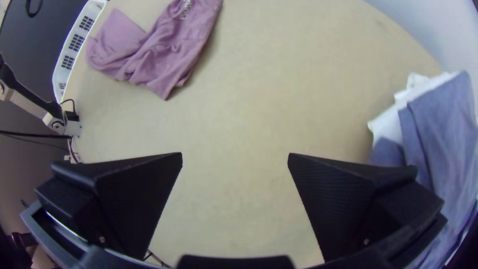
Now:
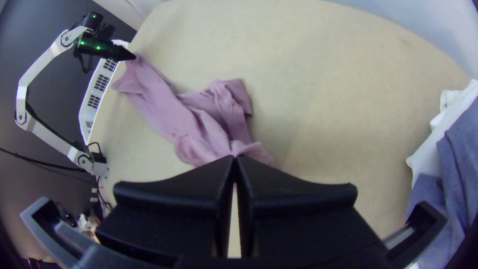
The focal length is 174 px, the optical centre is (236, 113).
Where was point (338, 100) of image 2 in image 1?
[305, 60]
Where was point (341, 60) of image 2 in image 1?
[313, 26]
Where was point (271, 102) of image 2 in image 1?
[242, 56]
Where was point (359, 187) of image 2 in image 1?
[322, 144]
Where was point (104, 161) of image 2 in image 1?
[77, 119]
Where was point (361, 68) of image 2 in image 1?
[332, 36]
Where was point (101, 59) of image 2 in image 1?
[77, 18]
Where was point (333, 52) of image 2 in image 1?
[306, 19]
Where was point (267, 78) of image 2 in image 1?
[240, 34]
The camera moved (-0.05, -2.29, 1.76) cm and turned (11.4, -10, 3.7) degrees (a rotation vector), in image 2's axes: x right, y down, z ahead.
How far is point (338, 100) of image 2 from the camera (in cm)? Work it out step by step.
Match in image 1: (305, 60)
Lens distortion: too large to triangulate
Depth by eye ≈ 22.9 cm
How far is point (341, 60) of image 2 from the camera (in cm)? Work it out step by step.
Match in image 1: (313, 26)
Lens distortion: too large to triangulate
Depth by eye ≈ 24.0 cm
